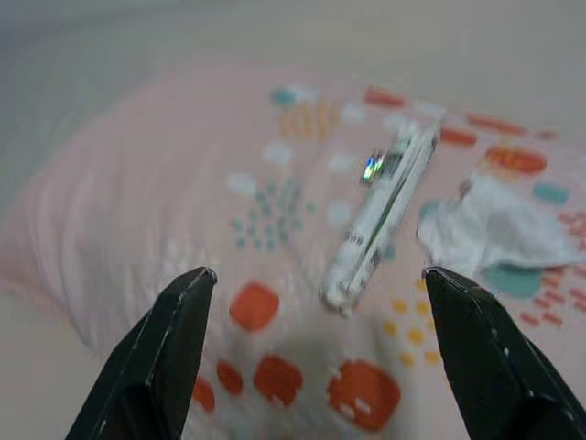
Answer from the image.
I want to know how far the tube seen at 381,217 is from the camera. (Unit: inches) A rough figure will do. 9
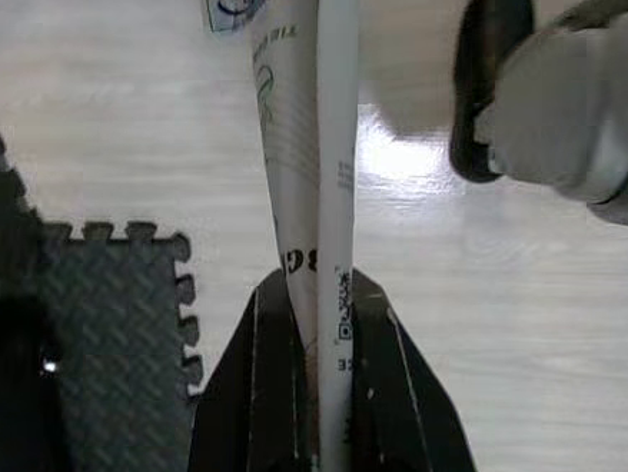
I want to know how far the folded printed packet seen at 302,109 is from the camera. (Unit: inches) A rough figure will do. 3
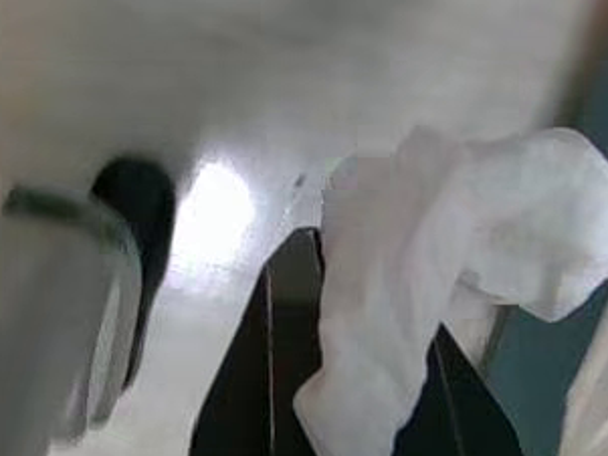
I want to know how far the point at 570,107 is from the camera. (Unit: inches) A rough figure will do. 24
